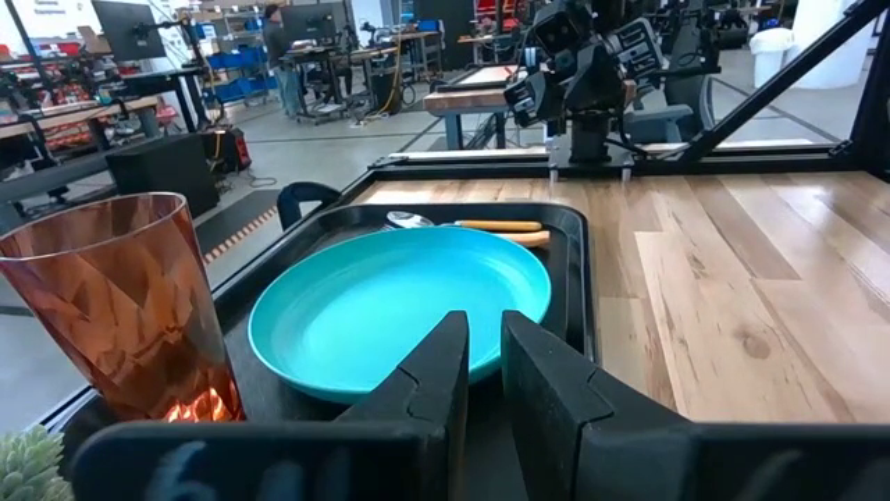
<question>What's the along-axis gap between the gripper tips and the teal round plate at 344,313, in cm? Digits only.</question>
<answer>27.4</answer>
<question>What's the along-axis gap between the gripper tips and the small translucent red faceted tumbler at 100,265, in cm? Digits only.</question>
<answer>9.9</answer>
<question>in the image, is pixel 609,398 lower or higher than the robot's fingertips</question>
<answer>Lower.</answer>
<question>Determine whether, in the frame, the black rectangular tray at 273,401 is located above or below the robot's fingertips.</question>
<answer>Below.</answer>
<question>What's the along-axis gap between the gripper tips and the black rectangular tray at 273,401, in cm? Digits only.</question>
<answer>17.2</answer>
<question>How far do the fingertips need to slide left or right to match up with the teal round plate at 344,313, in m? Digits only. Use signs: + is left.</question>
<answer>0.107</answer>
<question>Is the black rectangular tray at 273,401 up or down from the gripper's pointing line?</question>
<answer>down</answer>
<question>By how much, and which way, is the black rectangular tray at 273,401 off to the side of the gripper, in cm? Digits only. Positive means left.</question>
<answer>13.7</answer>
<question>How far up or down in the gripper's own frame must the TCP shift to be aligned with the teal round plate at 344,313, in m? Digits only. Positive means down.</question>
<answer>0.137</answer>
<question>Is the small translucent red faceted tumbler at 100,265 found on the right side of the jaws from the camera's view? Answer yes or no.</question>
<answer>No.</answer>
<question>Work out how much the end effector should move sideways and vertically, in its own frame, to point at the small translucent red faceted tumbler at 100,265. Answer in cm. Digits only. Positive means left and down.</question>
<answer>17.5, 2.1</answer>
